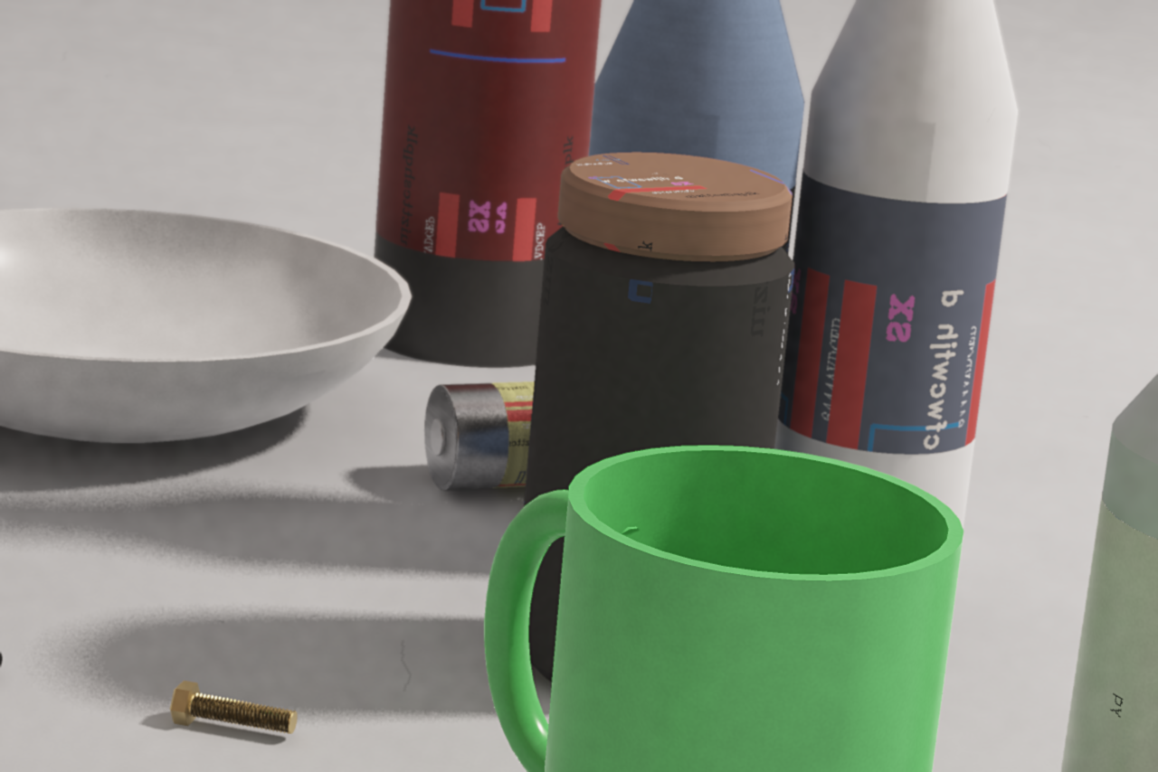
1. The bolt at (227,710) and the bowl at (175,313): which of them is farther from the lens? Tell me briefly.
Farther: the bowl
2. The surface at (984,349) and the mug at (728,633): which of them is farther from the lens? Tell me briefly.
Farther: the surface at (984,349)
3. The surface at (548,636) and the surface at (781,442): which of them is farther from the lens? Tell me briefly.
Farther: the surface at (781,442)
4. The surface at (190,273) and the surface at (925,571): which of them is farther from the lens? Tell me briefly.
Farther: the surface at (190,273)
5. The surface at (513,73) and the surface at (656,584): which of them is farther from the lens? Tell me briefly.
Farther: the surface at (513,73)
6. Say how far the bowl at (175,313) is from the bolt at (227,710). (in centimeters) A rough figure will do. Tell me briefly.
Straight line: 33 centimetres.
